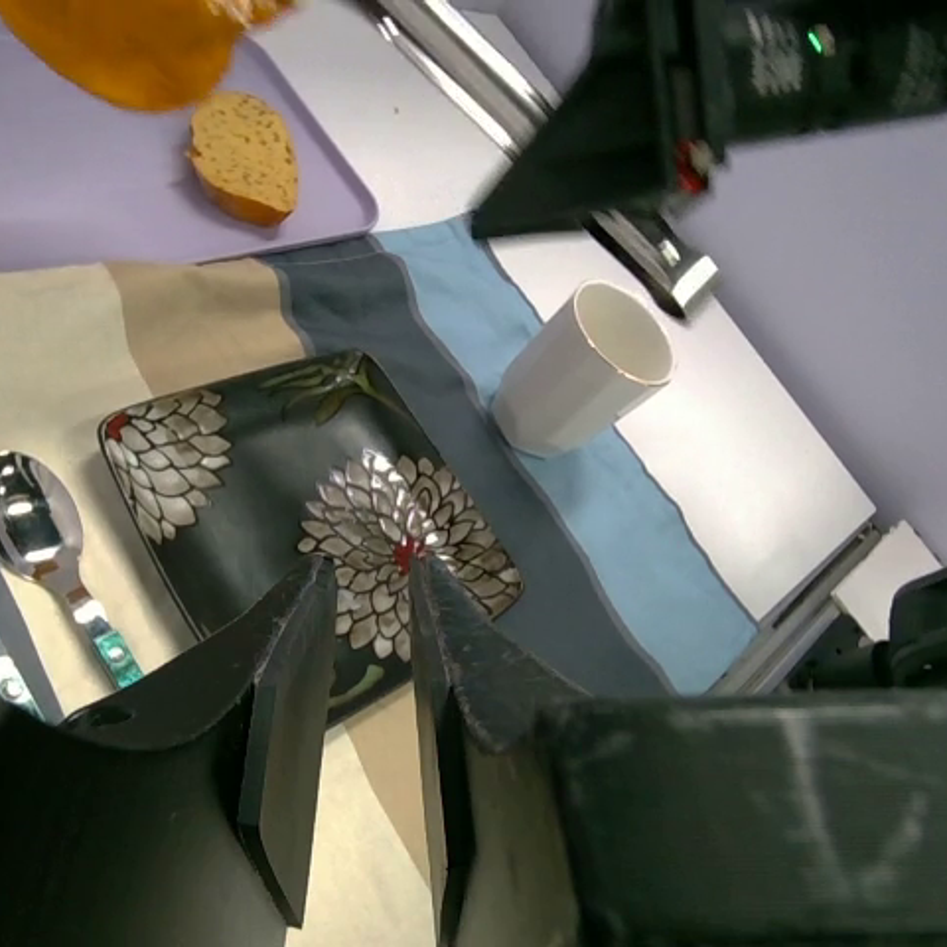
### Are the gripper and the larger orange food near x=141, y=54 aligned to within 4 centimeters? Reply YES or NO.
NO

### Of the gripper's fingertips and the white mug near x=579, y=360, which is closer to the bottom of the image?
The gripper's fingertips are closer to the bottom edge than the white mug near x=579, y=360.

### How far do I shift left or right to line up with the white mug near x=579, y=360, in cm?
The lateral move that lines the hand up with the white mug near x=579, y=360 is 11.8 centimeters right.

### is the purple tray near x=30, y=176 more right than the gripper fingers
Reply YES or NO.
NO

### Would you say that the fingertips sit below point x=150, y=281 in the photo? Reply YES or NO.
YES.

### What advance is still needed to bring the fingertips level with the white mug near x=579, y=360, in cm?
In the gripper's forward direction, the gap from the tips to the white mug near x=579, y=360 measures 27.5 centimeters.

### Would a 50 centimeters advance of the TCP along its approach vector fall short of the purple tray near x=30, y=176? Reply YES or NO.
NO

